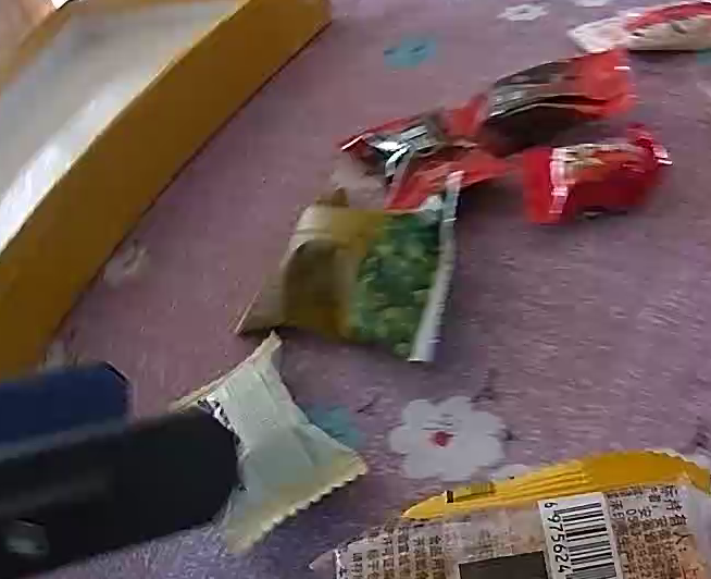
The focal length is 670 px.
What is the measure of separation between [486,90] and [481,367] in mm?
116

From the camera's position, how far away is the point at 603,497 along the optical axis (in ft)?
0.311

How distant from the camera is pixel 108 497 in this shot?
8.9cm

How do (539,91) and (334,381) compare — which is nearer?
(334,381)

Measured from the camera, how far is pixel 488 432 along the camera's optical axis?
0.458ft

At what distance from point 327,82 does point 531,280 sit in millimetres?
150

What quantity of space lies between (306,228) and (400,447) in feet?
0.223

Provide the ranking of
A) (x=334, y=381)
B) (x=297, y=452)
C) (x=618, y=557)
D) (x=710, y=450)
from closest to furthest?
(x=618, y=557) < (x=710, y=450) < (x=297, y=452) < (x=334, y=381)

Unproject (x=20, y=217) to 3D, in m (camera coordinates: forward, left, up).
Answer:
(0.292, 0.162, 0.043)

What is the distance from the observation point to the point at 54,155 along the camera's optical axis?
320mm

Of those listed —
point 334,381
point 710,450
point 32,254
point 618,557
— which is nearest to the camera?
point 618,557

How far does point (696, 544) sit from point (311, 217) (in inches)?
5.19

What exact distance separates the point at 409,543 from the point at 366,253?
0.088 m

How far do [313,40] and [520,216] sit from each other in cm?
17.7

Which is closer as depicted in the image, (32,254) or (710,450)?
(710,450)

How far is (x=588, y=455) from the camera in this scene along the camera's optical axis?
0.128 m

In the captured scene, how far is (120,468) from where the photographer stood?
9.2 cm

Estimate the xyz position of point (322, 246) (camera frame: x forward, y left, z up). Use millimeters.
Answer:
(177, 9, 11)

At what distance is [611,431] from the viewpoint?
129mm

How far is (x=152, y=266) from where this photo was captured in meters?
0.228

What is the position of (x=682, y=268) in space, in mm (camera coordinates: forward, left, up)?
(151, -79, 8)

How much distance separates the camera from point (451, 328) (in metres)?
0.162

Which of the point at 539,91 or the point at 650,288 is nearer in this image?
the point at 650,288
